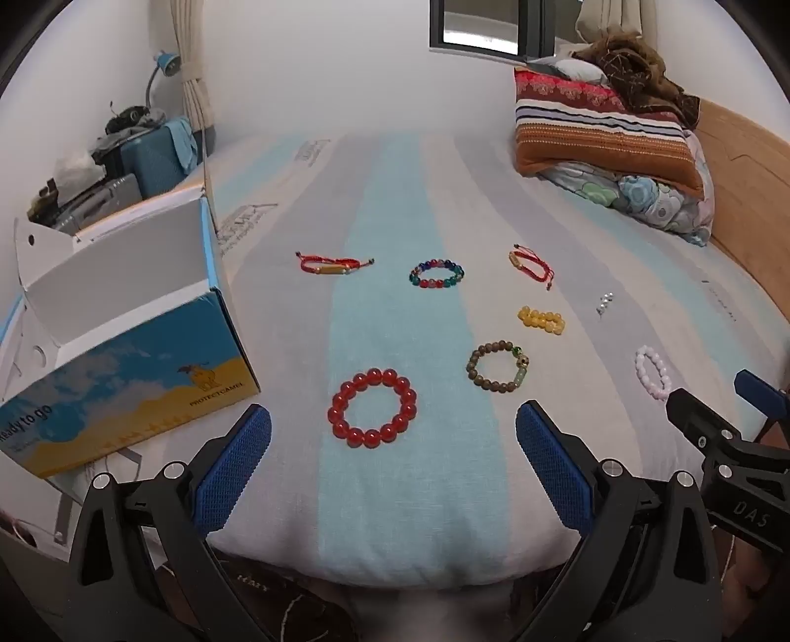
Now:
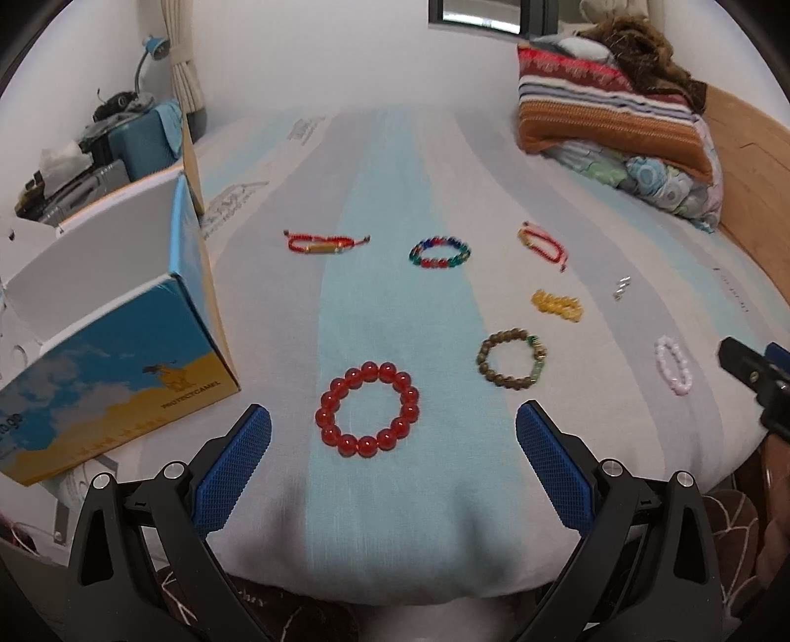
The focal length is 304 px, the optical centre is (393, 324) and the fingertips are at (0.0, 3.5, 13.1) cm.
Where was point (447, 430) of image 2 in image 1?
[440, 426]
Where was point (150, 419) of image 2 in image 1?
[177, 415]
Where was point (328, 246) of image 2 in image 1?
[336, 267]
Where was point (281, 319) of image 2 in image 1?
[296, 331]
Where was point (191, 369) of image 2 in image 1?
[220, 371]
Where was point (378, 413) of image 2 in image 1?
[381, 411]
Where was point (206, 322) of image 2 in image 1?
[237, 331]
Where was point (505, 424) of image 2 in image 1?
[491, 423]
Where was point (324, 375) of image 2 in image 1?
[335, 379]
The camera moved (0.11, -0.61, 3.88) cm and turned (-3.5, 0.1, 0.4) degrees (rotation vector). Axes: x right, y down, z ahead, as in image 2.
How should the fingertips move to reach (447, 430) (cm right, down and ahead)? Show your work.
In image 1: (440, 426)
Lens distortion: small
Without the rotation = (440, 426) rotated by (3.5, -0.1, -0.4) degrees = (439, 405)
Parallax in y = 405 - 430 = -25 px
Pixels from centre = 405 - 324 = 81 px
Depth = (focal length * move down - pixels from centre * move ahead) / parallax = (304 * (-0.61) - 81 * 3.88) / (-25) = (-185.44 - 314.28) / (-25) = -499.72 / (-25) = 20.0 cm
Right of the camera ~ 3.7 cm
Down from the camera ~ 7.4 cm
Offset = (right, down, depth) - fingertips = (3.7, 7.4, 20.0) - (0.0, 3.5, 13.1) = (3.7, 3.9, 6.9) cm
Is that point where the fingertips would close? no
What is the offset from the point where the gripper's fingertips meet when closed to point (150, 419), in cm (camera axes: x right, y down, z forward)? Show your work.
In image 1: (177, 415)
Lens distortion: too large to triangulate
Depth ~ 17.5 cm
Right of the camera ~ -19.2 cm
Down from the camera ~ 7.5 cm
Offset = (right, down, depth) - fingertips = (-19.2, 7.5, 17.5) - (0.0, 3.5, 13.1) = (-19.2, 4.0, 4.4) cm
Is that point where the fingertips would close? no
